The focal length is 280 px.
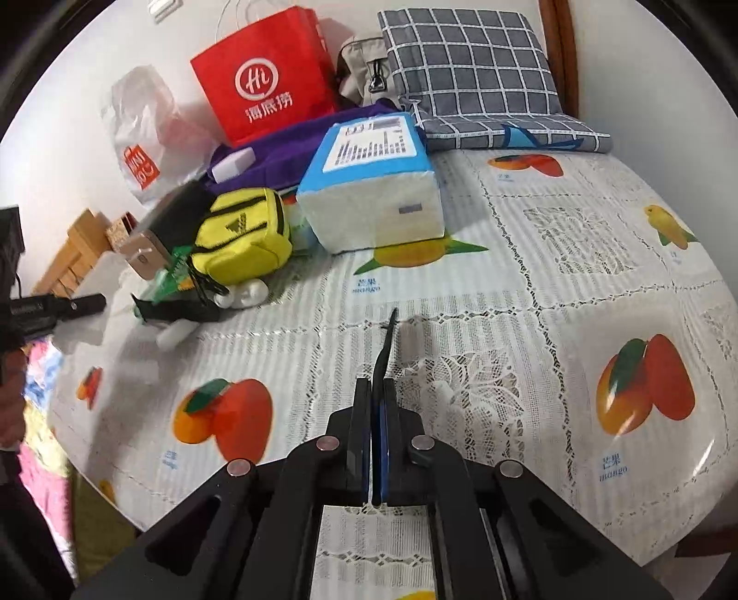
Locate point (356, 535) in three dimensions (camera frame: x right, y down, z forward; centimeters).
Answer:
(-0.8, 9.3, 9.3)

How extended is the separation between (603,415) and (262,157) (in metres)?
0.565

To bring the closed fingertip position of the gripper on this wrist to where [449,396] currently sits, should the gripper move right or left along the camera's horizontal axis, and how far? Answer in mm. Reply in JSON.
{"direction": "right", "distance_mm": 33}

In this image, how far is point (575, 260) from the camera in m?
0.150

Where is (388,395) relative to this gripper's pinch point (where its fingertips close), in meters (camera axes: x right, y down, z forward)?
(0.004, -0.006, -0.026)

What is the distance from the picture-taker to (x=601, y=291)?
13.2 centimetres

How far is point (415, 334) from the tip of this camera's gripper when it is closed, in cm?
3.7

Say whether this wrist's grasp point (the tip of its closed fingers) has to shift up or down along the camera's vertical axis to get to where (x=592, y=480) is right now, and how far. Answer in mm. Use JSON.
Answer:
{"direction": "down", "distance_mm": 35}

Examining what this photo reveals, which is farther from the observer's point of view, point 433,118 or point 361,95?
point 361,95

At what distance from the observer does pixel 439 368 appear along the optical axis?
0.133 m

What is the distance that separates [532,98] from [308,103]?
0.377 m

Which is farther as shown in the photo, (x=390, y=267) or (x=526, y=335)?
(x=390, y=267)

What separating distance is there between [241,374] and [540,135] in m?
0.377

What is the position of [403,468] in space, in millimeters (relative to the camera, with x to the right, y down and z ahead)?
(8, 43, 70)

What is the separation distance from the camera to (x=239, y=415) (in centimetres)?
14.1

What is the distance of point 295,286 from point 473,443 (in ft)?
0.489

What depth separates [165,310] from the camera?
0.609ft

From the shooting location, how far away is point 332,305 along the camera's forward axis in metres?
0.173

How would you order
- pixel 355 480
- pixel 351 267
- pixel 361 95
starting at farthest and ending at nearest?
pixel 361 95, pixel 351 267, pixel 355 480

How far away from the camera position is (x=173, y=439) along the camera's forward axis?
138 millimetres

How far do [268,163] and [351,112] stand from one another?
215mm

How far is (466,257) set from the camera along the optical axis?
173 mm

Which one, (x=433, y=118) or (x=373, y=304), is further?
(x=433, y=118)

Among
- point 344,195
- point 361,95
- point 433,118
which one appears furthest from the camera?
point 361,95

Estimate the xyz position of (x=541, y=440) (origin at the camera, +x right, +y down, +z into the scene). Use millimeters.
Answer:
(72, 54, 99)

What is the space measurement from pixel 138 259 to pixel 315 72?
0.402 m

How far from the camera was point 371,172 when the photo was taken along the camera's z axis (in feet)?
0.515
